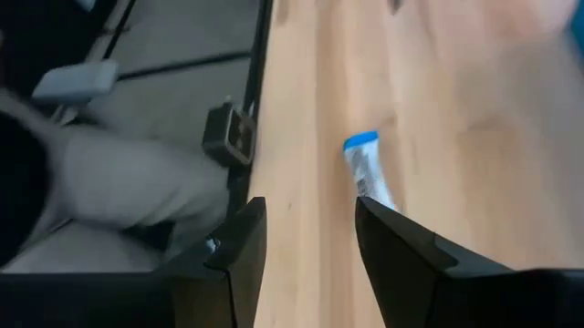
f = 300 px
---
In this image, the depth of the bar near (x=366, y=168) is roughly 242 mm.
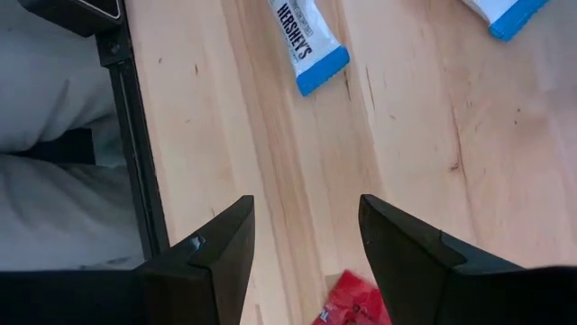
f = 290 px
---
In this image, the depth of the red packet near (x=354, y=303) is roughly 168 mm.
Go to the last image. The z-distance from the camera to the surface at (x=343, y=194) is 172 mm.
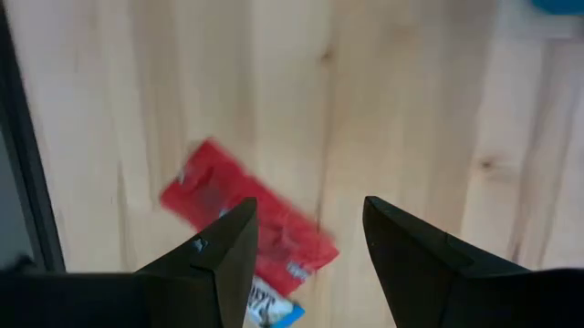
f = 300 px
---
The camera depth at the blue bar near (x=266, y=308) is 201 mm.
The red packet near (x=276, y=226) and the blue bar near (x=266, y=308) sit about 57 mm from each other.
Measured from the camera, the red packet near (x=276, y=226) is 196 mm away.
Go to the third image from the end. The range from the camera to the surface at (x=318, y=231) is 248 mm.
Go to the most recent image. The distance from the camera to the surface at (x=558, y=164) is 183 mm.
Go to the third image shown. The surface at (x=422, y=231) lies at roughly 77 mm from the camera.
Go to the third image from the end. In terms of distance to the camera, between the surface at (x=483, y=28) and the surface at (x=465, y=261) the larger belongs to the surface at (x=483, y=28).
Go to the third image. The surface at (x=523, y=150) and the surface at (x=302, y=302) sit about 176 mm from each other.
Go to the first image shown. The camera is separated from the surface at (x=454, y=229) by 218 mm.
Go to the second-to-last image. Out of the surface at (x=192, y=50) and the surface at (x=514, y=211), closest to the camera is the surface at (x=514, y=211).
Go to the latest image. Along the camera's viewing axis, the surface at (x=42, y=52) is 176 mm out.
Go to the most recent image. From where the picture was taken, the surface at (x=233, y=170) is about 187 mm away.
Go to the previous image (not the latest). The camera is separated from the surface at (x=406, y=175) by 166 mm.
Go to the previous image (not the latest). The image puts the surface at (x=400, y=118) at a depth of 166 mm.
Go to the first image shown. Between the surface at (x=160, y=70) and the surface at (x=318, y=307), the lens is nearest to the surface at (x=318, y=307).
